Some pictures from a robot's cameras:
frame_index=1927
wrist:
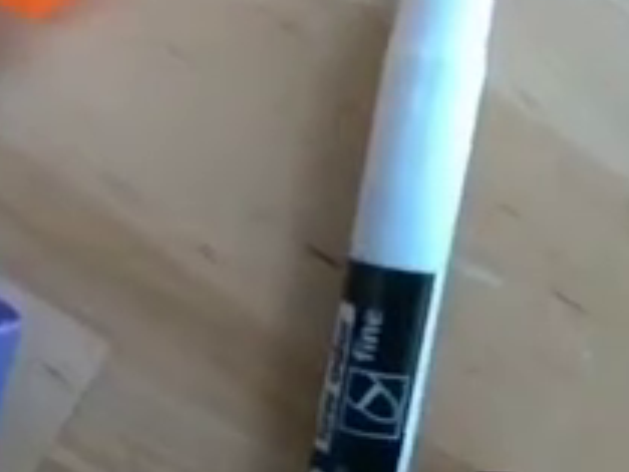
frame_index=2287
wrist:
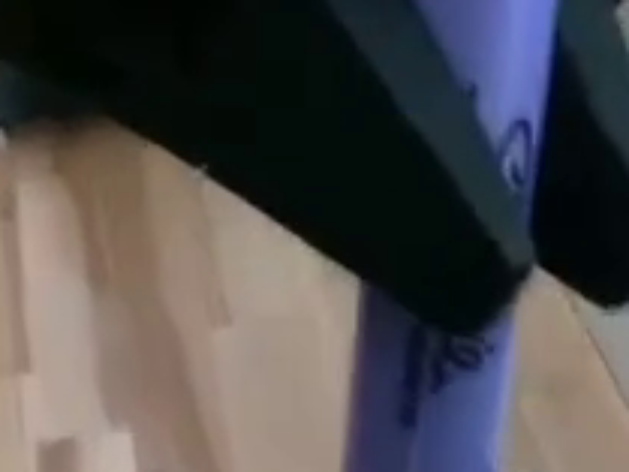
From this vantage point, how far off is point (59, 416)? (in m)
0.447
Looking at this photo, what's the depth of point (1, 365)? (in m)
0.466
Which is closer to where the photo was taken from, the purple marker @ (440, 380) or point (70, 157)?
purple marker @ (440, 380)
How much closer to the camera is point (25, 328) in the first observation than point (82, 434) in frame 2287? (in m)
0.346
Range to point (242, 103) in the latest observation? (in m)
0.102
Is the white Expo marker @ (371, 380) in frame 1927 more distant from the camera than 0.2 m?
no
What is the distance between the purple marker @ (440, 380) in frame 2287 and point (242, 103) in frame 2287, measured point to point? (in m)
0.035
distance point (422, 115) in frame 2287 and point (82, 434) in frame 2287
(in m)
0.386
